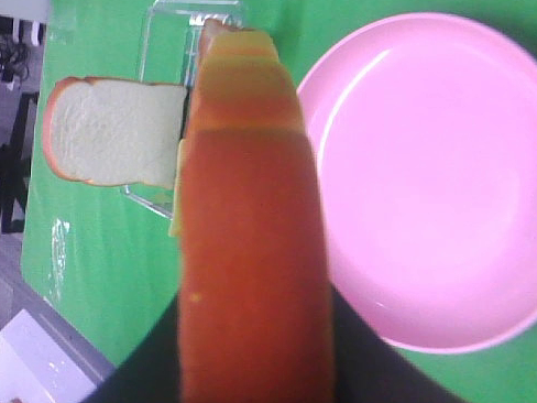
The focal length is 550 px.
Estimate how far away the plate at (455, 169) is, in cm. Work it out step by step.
Real size ≈ 20.2 cm
Edge pixels: (423, 13), (482, 348)
Size in the image = √((482 - 423)² + (348 - 13)²) = 340 px
Distance = focal length × real size / size in the image = 550 × 20.2 / 340 = 32.7 cm
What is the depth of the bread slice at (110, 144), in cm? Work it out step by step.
Real size ≈ 9.7 cm
Edge pixels: (106, 185), (117, 79)
Size in the image = √((117 - 106)² + (185 - 79)²) = 107 px
Distance = focal length × real size / size in the image = 550 × 9.7 / 107 = 49.9 cm
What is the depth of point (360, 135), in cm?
39.2
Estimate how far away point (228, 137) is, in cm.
7.7
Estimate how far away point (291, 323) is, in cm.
6.8
